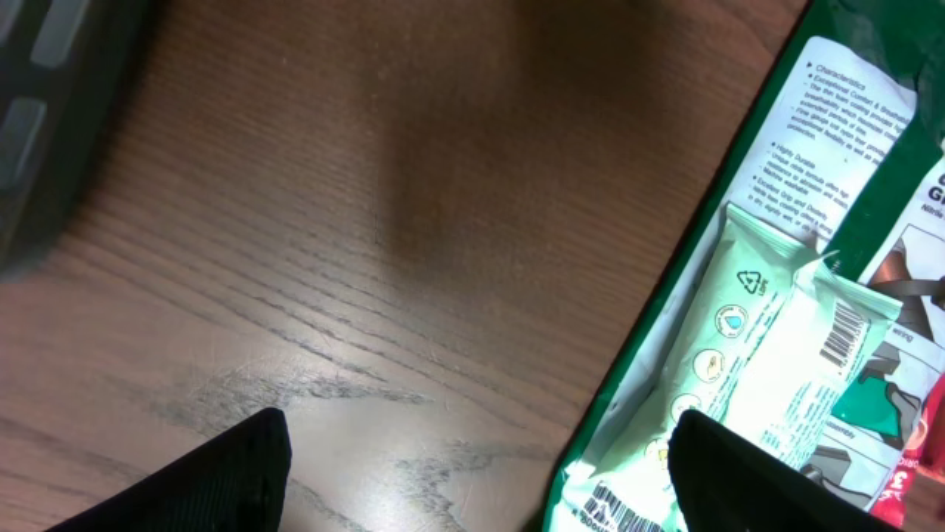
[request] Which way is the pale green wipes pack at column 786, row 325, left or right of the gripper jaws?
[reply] Right.
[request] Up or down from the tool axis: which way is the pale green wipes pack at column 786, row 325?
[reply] Down.
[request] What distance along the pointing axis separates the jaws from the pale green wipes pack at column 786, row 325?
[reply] 3.3 inches.
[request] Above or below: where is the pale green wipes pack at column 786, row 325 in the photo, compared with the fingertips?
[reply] Above.
